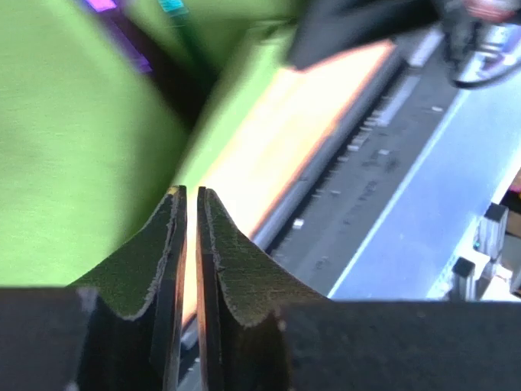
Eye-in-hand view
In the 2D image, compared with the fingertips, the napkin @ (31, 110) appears higher.
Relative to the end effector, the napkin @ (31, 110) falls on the left.
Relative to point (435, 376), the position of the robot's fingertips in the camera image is higher.
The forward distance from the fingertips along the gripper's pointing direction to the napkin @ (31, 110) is 1.4 inches.
